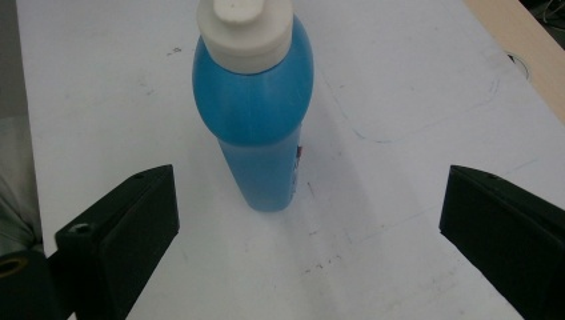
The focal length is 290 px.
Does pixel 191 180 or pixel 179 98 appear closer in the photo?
pixel 191 180

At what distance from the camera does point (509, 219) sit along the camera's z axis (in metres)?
0.070

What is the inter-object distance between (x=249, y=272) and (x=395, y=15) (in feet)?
1.061

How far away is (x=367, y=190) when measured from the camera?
0.876ft

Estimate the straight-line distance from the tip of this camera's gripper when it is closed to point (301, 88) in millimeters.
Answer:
36

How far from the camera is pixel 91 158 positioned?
0.915ft

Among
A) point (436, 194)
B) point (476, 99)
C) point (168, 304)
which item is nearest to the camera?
point (168, 304)

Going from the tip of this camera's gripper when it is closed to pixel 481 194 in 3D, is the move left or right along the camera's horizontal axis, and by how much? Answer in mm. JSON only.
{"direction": "right", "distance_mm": 45}

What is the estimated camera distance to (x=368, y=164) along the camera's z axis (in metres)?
0.275

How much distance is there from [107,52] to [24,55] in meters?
0.092

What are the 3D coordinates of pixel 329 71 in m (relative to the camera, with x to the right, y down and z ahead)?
(0.051, -0.095, 0.311)

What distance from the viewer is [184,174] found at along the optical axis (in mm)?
273

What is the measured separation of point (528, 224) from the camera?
0.065 m

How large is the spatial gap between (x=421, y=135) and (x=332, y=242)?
5.45 inches

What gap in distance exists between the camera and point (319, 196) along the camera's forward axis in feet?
0.869

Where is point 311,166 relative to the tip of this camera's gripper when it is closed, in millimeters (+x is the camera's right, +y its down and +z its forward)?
(19, -1, 162)

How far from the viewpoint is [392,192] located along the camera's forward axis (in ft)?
0.872

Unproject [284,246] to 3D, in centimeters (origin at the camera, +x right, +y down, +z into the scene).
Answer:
(0.2, 7.5, 25.0)

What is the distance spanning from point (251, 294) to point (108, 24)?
335mm

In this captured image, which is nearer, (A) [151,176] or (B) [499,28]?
(A) [151,176]

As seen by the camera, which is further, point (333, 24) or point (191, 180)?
point (333, 24)

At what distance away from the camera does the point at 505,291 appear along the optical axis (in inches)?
2.86

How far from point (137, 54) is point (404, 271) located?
34.6cm

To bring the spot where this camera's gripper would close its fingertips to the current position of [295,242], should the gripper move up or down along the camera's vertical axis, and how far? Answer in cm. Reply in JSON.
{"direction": "down", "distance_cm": 6.5}

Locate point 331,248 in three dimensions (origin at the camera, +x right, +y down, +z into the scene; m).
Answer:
(0.042, 0.077, 0.250)

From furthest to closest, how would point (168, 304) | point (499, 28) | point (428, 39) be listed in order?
point (499, 28) → point (428, 39) → point (168, 304)

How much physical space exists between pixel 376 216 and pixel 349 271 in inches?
2.10
